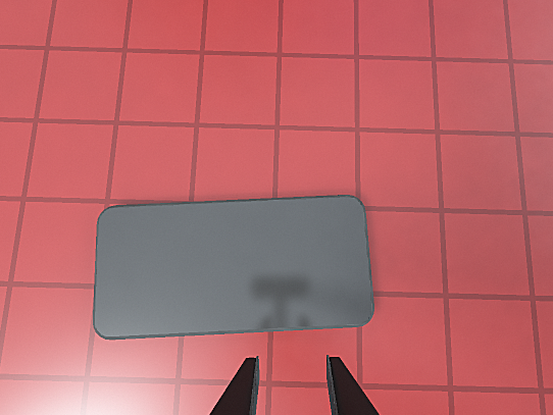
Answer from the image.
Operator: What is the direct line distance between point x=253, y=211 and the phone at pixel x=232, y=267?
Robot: That's roughly 1.4 inches.
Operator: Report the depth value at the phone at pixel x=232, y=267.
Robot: Somewhere near 8.6 inches.
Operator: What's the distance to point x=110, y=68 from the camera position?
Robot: I'd say 10.0 inches.
